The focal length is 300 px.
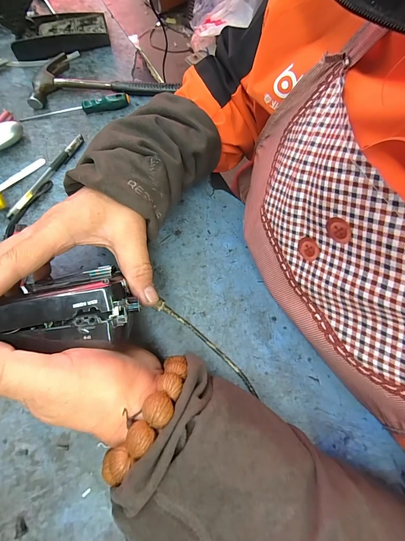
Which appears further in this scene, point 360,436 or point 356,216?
point 360,436

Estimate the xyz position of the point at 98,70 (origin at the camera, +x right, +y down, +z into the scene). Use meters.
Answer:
(-0.173, -0.333, 0.421)

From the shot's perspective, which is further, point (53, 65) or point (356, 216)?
point (53, 65)

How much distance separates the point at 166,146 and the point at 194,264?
0.134 meters

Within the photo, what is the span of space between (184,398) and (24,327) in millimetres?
119

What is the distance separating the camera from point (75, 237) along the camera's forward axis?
0.229 meters

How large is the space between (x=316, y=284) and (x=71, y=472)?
26.2cm

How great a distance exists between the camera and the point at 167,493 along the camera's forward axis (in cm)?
19.0

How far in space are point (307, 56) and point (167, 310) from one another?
0.868 ft

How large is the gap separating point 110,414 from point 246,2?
66.20 inches

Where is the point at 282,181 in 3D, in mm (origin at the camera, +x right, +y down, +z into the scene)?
(61, -72, 228)

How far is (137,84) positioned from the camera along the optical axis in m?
0.396

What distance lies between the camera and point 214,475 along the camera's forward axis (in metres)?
0.192

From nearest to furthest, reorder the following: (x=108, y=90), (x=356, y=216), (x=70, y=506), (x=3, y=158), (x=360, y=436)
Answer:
(x=356, y=216) → (x=70, y=506) → (x=360, y=436) → (x=3, y=158) → (x=108, y=90)

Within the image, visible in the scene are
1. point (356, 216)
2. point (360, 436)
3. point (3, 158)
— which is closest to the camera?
point (356, 216)

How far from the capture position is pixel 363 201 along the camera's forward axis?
0.573 feet

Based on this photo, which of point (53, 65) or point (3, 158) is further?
point (53, 65)

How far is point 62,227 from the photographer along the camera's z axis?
0.724 feet

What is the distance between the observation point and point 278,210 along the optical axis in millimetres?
234

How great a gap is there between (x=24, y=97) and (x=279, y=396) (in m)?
0.525

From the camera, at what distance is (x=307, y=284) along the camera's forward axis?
229 mm

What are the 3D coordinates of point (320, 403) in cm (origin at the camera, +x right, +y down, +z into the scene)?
(10.5, 11.4, 31.5)

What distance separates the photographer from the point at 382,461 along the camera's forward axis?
0.306 m
